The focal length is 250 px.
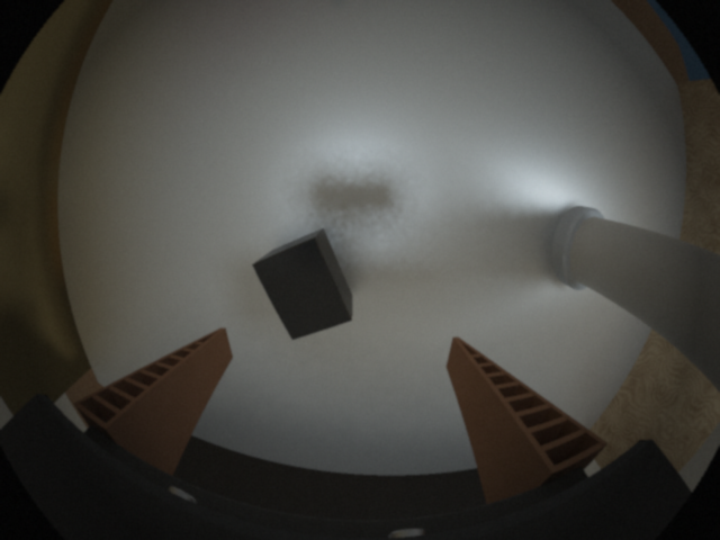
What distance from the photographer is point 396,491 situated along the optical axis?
0.41 metres

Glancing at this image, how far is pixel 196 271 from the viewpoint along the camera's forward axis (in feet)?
0.66

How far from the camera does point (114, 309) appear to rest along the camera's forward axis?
0.698 feet

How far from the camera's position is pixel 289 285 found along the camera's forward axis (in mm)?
158

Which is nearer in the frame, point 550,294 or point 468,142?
point 468,142

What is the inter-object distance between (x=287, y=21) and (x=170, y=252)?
0.796 ft

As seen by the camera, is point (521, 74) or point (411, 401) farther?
point (411, 401)

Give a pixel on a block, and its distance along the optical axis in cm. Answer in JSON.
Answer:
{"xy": [306, 285], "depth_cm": 15.8}

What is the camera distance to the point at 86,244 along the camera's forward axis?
185mm

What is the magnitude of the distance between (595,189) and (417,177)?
0.22 m

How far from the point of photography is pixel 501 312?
0.22 m

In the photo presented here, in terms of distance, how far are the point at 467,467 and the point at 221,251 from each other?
497mm

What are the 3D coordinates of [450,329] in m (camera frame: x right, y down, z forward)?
(0.086, 0.056, 0.221)

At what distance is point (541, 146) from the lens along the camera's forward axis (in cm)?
17.0

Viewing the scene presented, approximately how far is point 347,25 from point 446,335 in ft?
0.98

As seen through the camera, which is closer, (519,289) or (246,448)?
(519,289)

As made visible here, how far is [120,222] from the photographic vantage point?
18.1cm

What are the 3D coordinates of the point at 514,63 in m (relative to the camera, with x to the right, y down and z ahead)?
(0.147, -0.196, 0.145)
